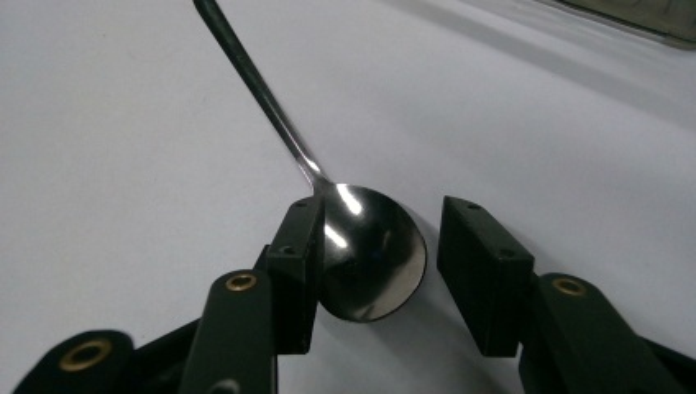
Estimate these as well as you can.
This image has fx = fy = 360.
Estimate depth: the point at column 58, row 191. 14.8 cm
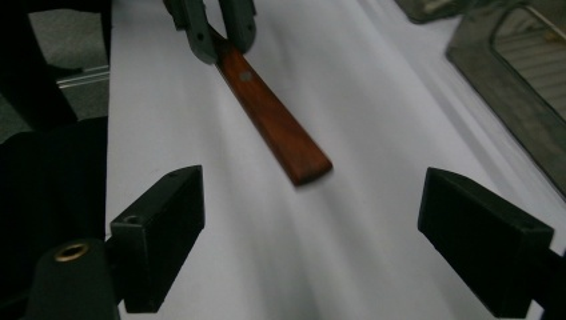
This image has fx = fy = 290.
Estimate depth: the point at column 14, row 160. 26.7 cm
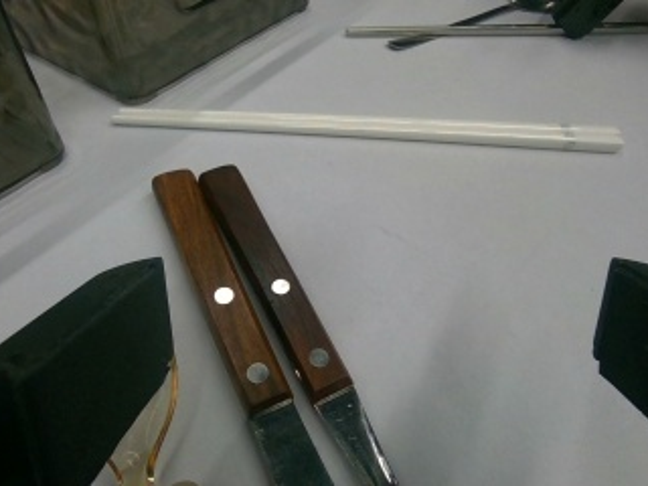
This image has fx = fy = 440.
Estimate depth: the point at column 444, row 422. 12.9 cm
